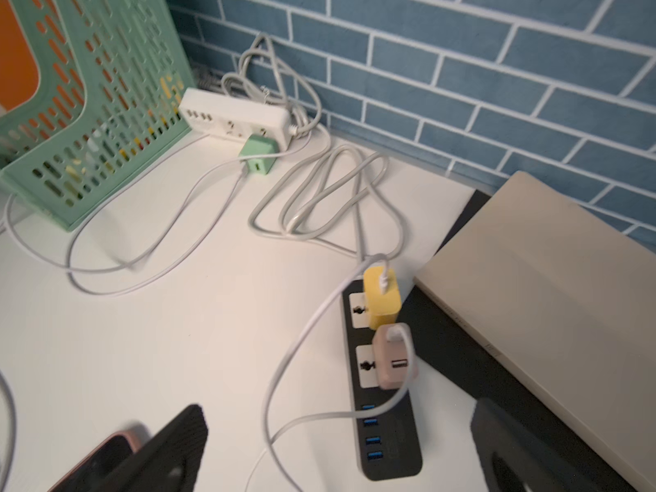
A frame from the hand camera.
| distance camera to the spot at pixel <360, 178> (millimeters) | 409 |
| closest between the spot at pixel <550, 459> and the spot at pixel <302, 164> | spot at pixel <550, 459> |
| extra camera distance the spot at pixel <190, 83> compared to the spot at pixel <456, 74> (millimeters) | 83 |
| the spot at pixel <364, 225> depth estimate (millimeters) | 369 |
